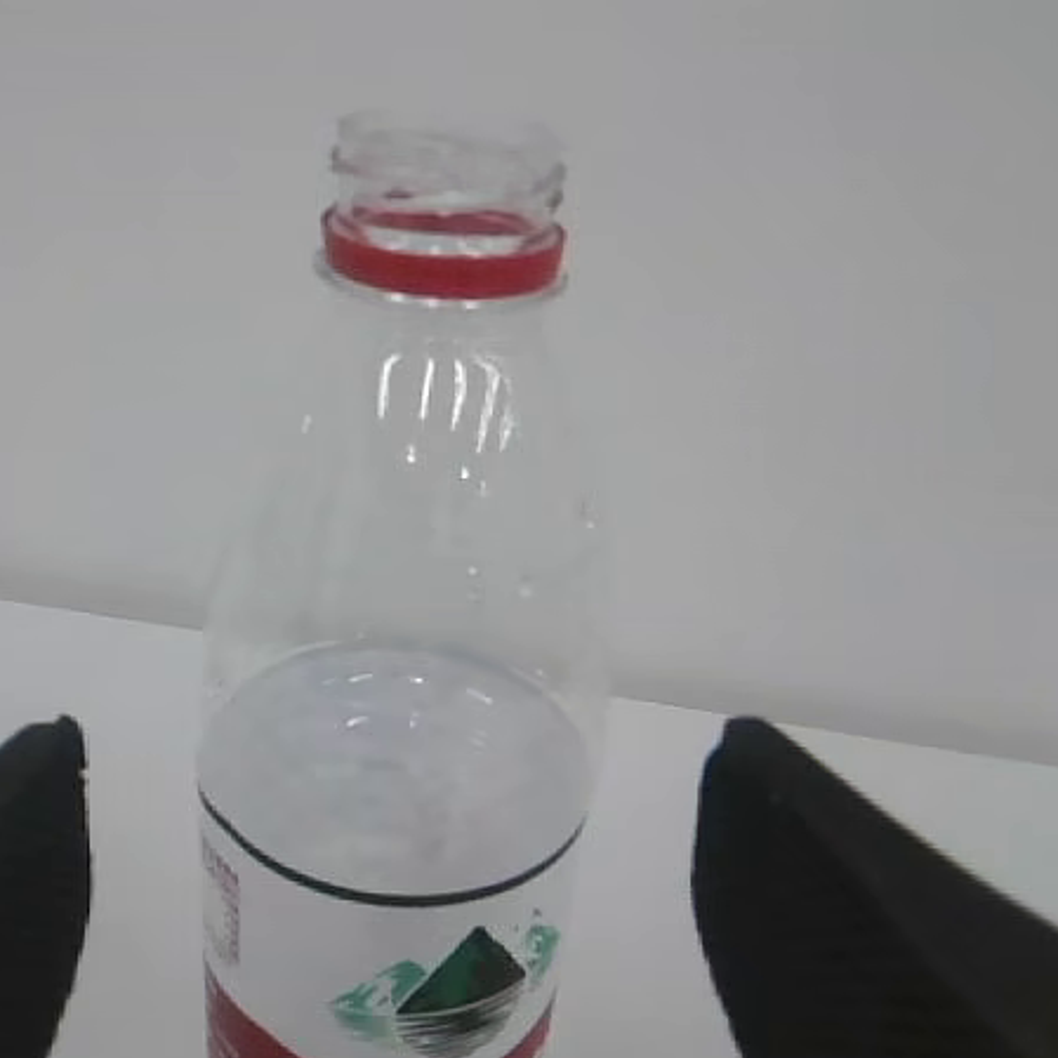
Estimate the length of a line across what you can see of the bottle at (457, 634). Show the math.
Real size ≈ 16.0 cm
Edge pixels: (209, 621), (606, 643)
Size in the image = √((606 - 209)² + (643 - 621)²) = 398 px
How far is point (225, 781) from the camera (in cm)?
17.2
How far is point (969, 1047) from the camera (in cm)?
7.1
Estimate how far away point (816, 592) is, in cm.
41.8
